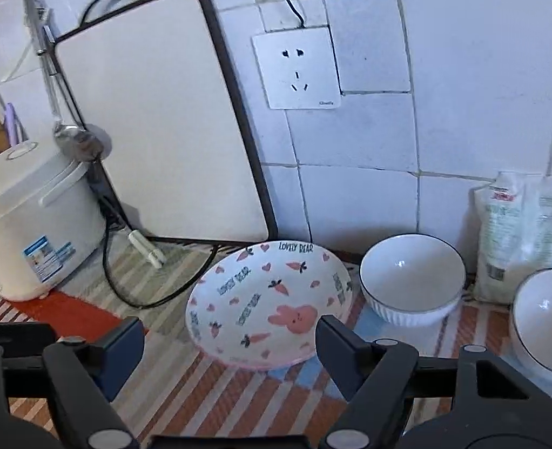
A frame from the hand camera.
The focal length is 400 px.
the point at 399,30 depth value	0.339 m
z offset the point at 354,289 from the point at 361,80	0.094 m
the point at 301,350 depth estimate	0.420 m
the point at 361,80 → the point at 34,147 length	0.535 m
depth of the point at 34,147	0.590 m
